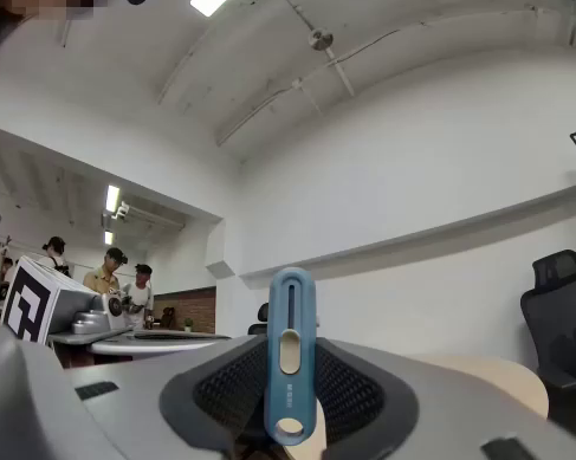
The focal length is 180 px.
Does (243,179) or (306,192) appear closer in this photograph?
(306,192)

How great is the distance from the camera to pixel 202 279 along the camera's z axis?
238.2 centimetres

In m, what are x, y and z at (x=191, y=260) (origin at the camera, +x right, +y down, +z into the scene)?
(-1.645, 0.503, 2.794)

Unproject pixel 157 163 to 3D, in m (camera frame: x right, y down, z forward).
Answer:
(-1.273, -0.667, 1.502)

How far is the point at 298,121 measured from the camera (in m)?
1.963

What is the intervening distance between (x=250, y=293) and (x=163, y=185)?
1.398 metres

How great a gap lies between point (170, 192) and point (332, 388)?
6.337 feet

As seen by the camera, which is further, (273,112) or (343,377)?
(273,112)

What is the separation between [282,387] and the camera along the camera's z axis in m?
0.082

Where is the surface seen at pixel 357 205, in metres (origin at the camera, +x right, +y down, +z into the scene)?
(0.488, -0.178, 1.201)

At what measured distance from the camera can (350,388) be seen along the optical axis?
63 mm

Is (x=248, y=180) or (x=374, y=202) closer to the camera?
(x=374, y=202)

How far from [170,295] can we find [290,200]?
343.7 centimetres

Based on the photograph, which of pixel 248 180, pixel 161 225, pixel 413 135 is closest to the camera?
pixel 413 135

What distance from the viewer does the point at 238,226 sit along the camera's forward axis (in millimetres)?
1998

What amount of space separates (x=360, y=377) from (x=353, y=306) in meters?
1.255

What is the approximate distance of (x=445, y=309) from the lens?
0.776 metres

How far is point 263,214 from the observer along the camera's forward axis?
1.813m

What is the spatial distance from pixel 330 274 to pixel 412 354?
78.6cm

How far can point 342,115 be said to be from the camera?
1.582 m

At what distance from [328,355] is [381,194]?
1.237 m

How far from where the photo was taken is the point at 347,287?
1.213 metres

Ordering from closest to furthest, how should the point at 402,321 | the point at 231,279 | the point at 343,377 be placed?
the point at 343,377, the point at 402,321, the point at 231,279
